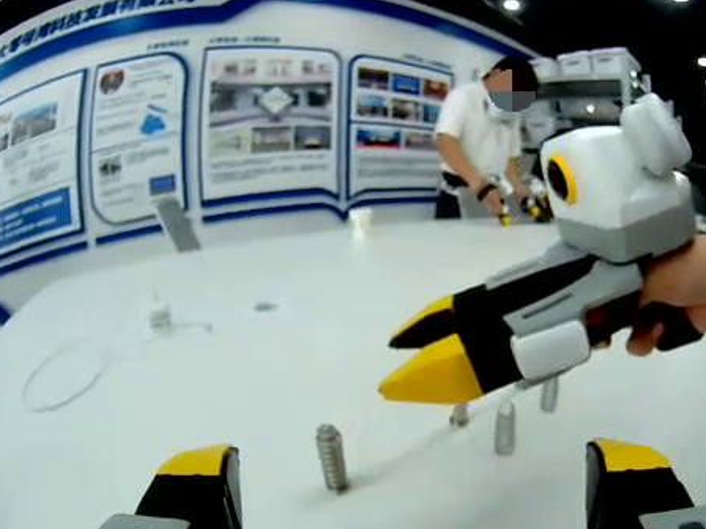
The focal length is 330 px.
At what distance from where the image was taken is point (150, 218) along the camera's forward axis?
1.851m

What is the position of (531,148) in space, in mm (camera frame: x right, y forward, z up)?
(1383, 2282, 963)

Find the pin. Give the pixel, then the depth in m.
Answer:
[330, 458], 0.183 m

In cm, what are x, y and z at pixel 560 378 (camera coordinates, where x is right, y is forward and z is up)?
(21.5, 28.7, -11.9)

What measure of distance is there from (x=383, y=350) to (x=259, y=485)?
0.725 ft

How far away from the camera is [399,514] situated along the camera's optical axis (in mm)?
169

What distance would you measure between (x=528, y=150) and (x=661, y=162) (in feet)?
8.855

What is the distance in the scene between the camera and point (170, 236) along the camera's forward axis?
3.680 feet

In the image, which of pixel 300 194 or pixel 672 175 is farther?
pixel 300 194

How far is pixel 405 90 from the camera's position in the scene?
2.370 m

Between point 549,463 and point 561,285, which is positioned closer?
point 561,285

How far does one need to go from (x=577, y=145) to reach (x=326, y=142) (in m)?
2.293

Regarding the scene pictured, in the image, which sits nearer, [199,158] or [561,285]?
[561,285]

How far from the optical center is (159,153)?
1.773m

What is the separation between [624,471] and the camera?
0.056 m

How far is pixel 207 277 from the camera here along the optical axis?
27.75 inches

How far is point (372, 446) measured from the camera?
23.4cm

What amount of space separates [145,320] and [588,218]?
1.974ft
